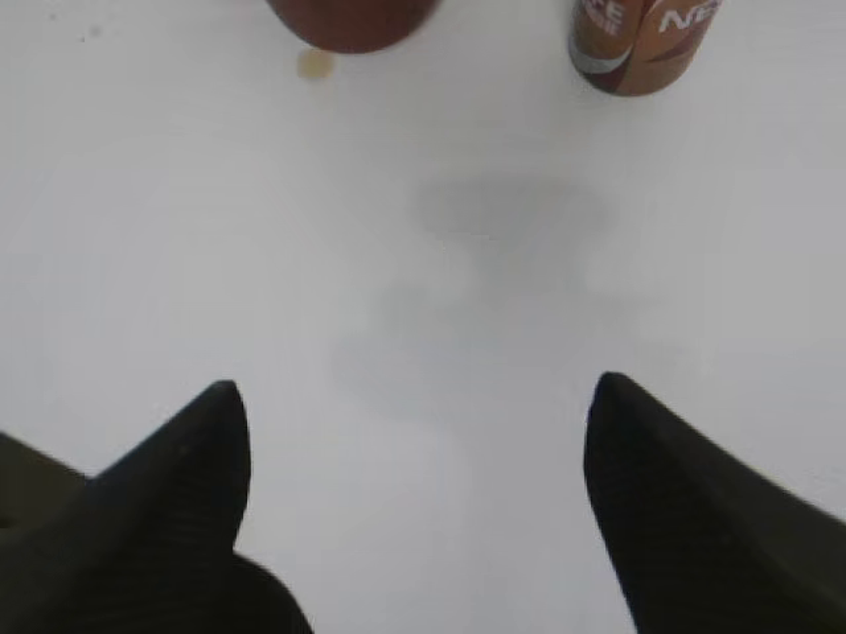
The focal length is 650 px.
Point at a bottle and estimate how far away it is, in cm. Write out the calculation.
Position in the image: (632, 46)
Edges: (570, 47), (697, 47)
Size in pixels = 697 - 570 = 127 px
Actual size ≈ 5.2 cm
Depth = focal length * actual size / size in pixels = 650 * 5.2 / 127 = 26.6 cm
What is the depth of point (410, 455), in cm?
27.4
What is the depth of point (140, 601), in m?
0.075
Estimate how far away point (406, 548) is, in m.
0.266
